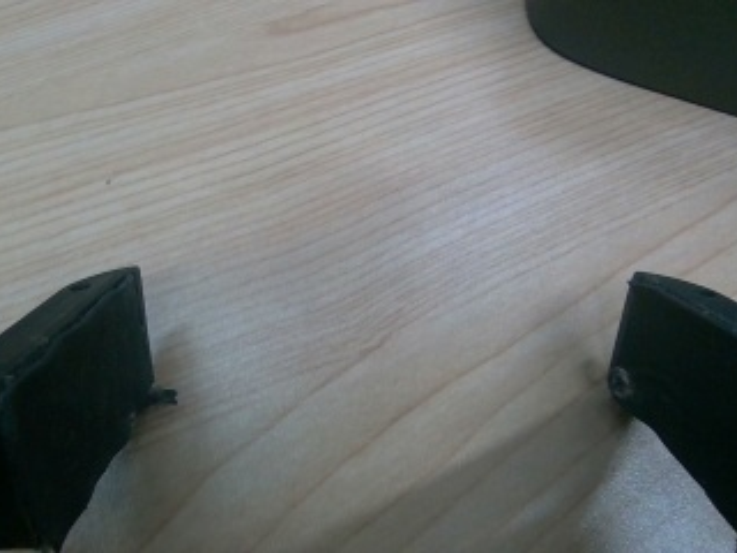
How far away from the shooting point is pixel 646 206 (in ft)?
0.389

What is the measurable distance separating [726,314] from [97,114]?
0.135 meters

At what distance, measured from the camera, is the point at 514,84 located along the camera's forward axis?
5.23 inches

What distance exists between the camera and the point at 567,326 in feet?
0.342

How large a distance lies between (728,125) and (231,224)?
0.126m

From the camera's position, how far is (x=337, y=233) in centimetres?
11.0

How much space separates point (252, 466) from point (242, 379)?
0.63 inches

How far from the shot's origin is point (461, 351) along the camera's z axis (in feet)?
0.328

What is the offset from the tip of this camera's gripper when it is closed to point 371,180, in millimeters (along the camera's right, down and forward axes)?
(-1, -30, 3)

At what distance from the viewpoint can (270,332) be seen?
0.325 ft

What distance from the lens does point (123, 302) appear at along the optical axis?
2.94 inches

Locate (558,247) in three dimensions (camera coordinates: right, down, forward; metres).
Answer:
(0.041, -0.006, 0.112)

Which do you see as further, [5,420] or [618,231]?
[618,231]

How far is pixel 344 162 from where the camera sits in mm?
118

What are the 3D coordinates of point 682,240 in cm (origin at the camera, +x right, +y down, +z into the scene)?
(6.9, -0.8, 11.5)

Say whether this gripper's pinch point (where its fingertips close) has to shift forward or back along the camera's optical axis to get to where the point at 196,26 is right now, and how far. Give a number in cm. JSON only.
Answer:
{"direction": "forward", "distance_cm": 2.2}

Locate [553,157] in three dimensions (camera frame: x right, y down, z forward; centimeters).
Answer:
(4.4, -2.9, 12.3)

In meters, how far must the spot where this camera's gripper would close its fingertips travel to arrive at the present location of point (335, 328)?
0.016

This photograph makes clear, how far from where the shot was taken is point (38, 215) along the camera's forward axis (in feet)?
0.351

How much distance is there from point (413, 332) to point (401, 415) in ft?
0.055

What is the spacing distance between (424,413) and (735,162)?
10.0 cm

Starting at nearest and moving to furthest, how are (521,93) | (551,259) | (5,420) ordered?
(5,420), (551,259), (521,93)

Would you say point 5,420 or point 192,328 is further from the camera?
point 192,328

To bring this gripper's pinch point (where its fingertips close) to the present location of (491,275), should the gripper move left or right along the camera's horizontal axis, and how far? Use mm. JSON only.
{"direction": "right", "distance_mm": 24}

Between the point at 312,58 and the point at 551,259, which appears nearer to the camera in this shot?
the point at 551,259

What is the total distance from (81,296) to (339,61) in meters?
0.093

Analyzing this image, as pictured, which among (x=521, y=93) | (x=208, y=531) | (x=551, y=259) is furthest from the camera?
(x=521, y=93)
